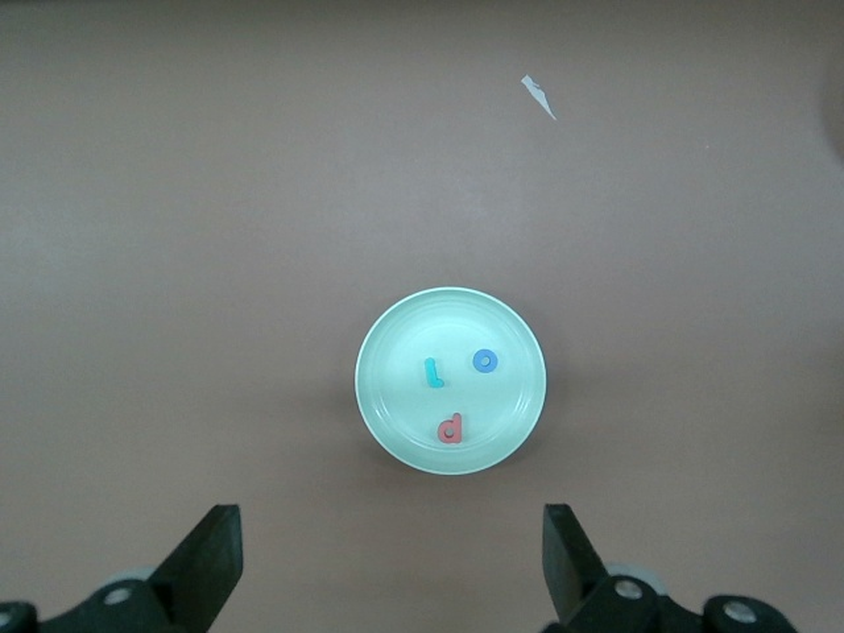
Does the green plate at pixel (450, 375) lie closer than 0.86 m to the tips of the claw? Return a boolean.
True
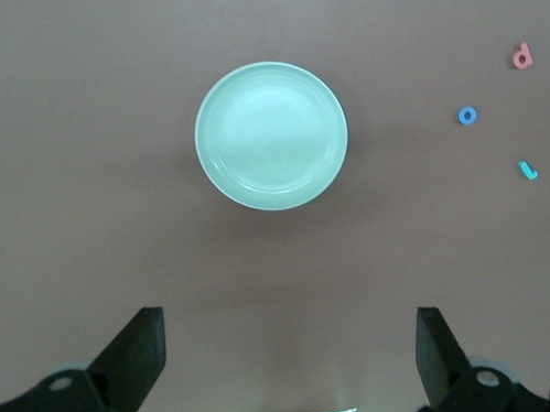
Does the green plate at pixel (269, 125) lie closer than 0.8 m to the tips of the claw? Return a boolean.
True
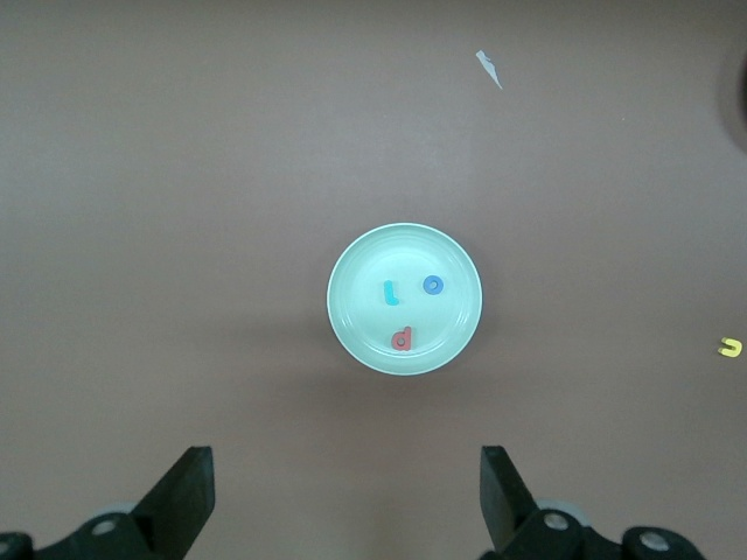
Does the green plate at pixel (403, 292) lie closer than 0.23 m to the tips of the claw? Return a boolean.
False
